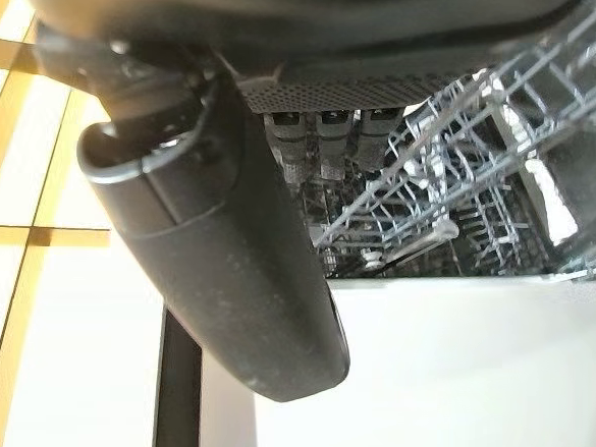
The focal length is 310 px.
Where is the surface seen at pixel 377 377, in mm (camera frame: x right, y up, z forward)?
(73, -142, 278)

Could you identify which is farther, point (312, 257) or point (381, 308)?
point (381, 308)

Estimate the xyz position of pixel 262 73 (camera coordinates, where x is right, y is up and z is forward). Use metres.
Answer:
(-0.007, 0.028, 0.058)

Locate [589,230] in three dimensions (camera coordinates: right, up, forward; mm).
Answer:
(386, -9, 396)

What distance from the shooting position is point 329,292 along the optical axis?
0.084 metres

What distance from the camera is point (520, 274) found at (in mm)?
502

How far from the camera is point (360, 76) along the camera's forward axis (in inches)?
2.43

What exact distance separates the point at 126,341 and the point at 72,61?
0.205 meters

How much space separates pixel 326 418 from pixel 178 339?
131mm

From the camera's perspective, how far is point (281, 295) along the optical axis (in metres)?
0.066

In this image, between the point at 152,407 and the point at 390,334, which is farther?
the point at 390,334

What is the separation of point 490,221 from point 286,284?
1.904 ft

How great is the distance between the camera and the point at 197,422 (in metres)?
0.201

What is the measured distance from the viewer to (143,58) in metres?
0.047

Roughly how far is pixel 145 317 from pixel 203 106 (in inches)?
8.20

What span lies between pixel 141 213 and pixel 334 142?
0.108 m

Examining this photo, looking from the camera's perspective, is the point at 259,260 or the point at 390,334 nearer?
the point at 259,260

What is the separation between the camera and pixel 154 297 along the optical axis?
0.740 feet

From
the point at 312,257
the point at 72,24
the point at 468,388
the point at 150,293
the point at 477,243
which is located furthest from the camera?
the point at 477,243

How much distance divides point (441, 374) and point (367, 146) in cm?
27.6

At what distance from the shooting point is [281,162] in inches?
6.03

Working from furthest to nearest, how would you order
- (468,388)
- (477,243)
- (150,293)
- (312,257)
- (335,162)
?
(477,243)
(468,388)
(150,293)
(335,162)
(312,257)

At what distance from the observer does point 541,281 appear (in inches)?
18.48
